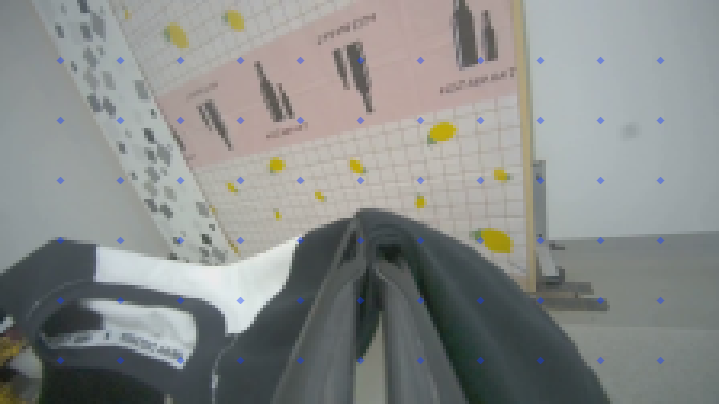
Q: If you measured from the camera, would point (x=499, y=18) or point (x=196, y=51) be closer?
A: Point (x=499, y=18) is the nearer one.
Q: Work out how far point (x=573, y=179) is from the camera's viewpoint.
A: Roughly 84.0 cm from the viewpoint.
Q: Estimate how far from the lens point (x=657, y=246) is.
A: 83.1 cm.
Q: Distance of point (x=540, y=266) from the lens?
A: 83.9 cm from the camera.
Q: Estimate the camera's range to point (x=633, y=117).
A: It's about 71.7 cm away.
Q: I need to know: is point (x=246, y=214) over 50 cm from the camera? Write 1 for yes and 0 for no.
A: 1
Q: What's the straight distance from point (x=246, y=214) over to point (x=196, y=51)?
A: ~62.7 cm
